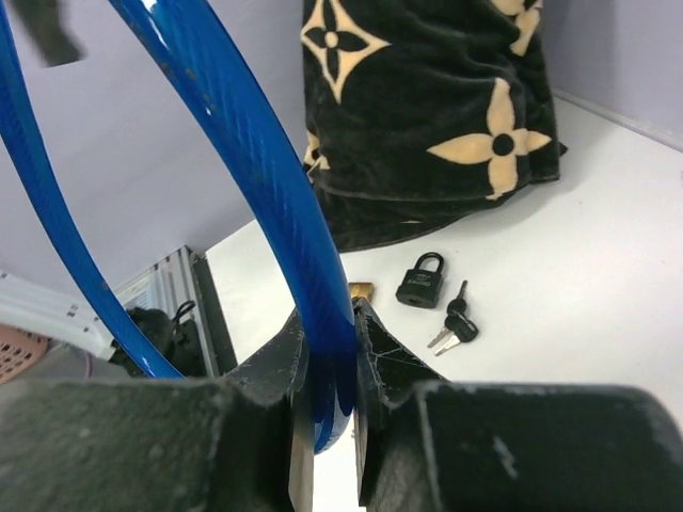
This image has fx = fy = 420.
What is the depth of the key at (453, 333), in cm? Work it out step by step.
Real size ~ 3.4 cm
Edges: (447, 319), (457, 343)
Size in the image = sqrt((457 - 447)**2 + (343 - 319)**2) = 26 px
Distance from the camera = focal length * real size / size in the image = 420 * 3.4 / 26 = 54.9 cm
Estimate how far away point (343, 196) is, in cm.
64.8
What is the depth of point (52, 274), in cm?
81.2
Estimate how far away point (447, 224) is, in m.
0.648
